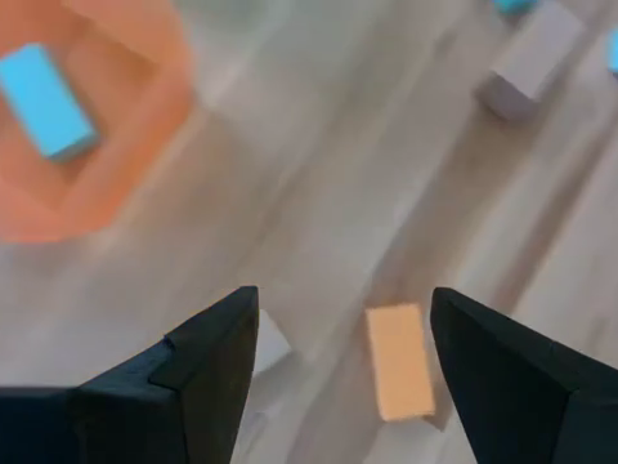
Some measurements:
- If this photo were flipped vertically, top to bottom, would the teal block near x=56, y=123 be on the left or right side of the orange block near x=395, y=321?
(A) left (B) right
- (A)
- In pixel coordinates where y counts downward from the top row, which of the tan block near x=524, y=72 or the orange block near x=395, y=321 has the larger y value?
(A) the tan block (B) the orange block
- (B)
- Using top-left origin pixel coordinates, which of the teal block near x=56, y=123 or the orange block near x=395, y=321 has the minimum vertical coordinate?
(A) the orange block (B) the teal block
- (B)
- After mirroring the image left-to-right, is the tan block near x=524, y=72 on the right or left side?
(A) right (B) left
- (B)
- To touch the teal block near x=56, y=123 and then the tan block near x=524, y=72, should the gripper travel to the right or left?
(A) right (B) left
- (A)
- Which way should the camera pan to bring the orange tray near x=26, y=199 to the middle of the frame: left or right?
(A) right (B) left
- (B)
